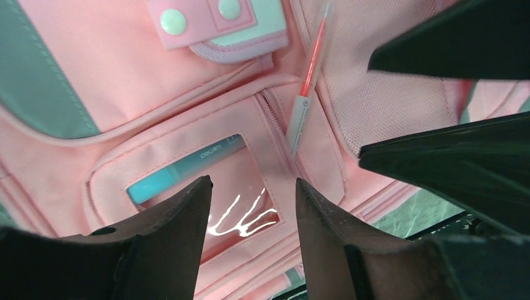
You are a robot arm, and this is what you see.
**Question:** From the fingertips, how far forward (along the gripper axis) is the blue pen?
**Answer:** 2.2 cm

**Question:** My fingers vs the blue pen: how far apart, left to right?
**Answer:** left 4.5 cm

